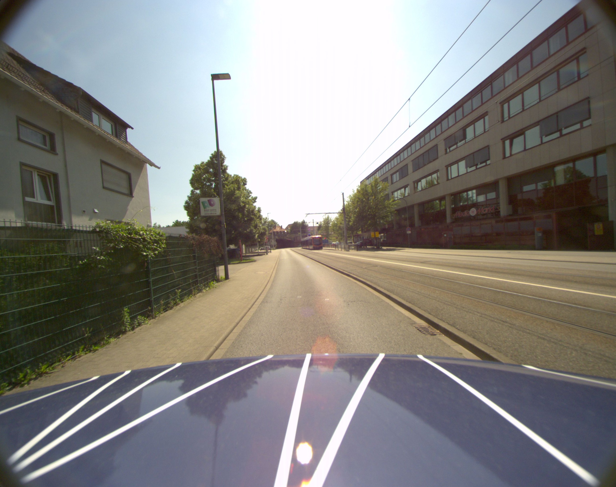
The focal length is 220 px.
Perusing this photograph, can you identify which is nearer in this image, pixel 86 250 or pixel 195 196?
pixel 86 250

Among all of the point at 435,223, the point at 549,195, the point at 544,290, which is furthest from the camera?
the point at 435,223

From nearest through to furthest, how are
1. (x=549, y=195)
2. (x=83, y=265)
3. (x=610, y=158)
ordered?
(x=83, y=265) → (x=610, y=158) → (x=549, y=195)

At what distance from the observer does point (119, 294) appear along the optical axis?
3860 millimetres

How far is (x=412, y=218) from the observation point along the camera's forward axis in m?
39.8

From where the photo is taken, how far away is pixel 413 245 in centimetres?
3488

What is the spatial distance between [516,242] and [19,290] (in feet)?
93.7

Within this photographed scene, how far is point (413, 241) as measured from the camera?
3573cm

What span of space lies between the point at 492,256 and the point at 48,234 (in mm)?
22904

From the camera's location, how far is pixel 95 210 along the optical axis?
1046 cm

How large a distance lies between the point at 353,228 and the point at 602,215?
32.4 m

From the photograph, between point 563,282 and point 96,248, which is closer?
point 96,248

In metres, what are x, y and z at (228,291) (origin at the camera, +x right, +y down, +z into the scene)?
(-2.98, 1.66, 7.99)

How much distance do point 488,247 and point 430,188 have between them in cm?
1327

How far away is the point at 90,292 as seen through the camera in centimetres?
335

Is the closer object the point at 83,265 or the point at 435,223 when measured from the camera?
the point at 83,265

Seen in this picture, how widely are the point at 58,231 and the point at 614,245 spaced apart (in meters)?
31.4

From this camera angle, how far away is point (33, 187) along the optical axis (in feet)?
26.5

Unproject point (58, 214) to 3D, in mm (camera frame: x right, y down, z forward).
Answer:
(-10132, -1284, 8742)

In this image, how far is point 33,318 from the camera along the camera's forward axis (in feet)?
8.67

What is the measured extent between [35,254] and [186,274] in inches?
150

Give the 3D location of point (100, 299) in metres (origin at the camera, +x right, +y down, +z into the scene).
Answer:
(-3.38, 0.87, 3.51)

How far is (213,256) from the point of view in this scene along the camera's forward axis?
8506mm
